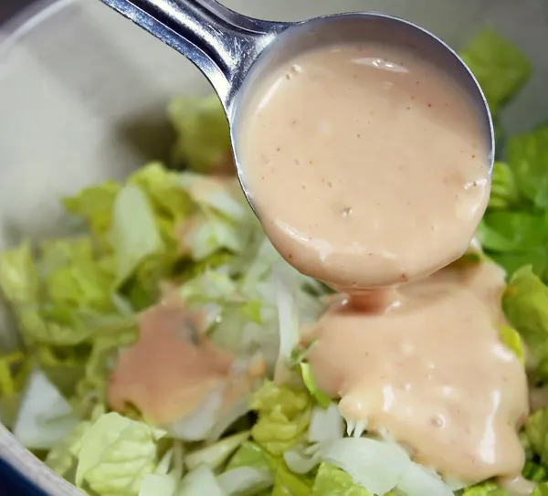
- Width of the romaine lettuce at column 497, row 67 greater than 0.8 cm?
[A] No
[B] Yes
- B
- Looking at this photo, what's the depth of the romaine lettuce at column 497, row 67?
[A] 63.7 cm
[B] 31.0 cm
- B
